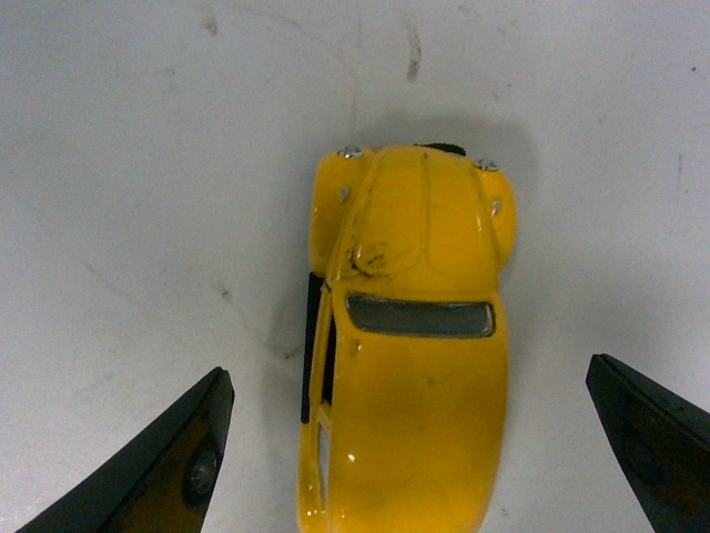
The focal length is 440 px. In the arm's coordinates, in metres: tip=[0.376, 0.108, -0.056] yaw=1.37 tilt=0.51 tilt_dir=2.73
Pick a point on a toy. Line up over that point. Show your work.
Toy: at (413, 222)
Going straight down, the gripper lands at: (390, 370)
Error right in the image ≈ 0.001 m
Error up in the image ≈ 0.033 m
Image right, in the arm's axes = (cos(yaw), sin(yaw)) = (cos(1.37), sin(1.37)) = (0.199, 0.980)
Image up, in the arm's axes = (-sin(yaw), cos(yaw)) = (-0.980, 0.199)
Move = error right × image right + error up × image up = 0.001 × (0.199, 0.980) + 0.033 × (-0.980, 0.199) = (-0.032, 0.008) m
New position = tip + move = (0.376, 0.108) + (-0.032, 0.008) = (0.344, 0.116) m
Distance to move = √((-0.032)² + 0.008²) = 0.033 m
Lined up before moving (within 0.02 m)? 0.033 ≥ 0.02, so no
